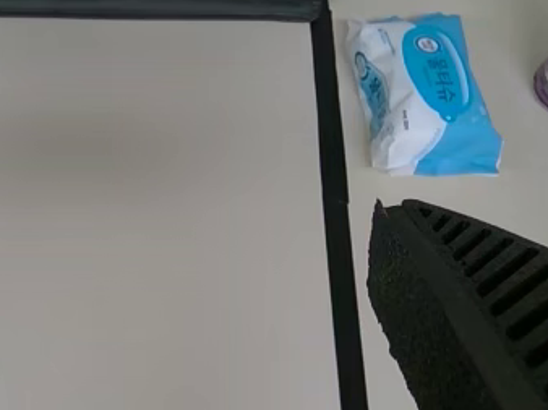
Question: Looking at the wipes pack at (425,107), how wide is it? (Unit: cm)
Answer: 8.0

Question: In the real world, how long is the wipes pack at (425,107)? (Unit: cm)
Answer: 11.6

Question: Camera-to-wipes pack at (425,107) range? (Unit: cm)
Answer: 44.0

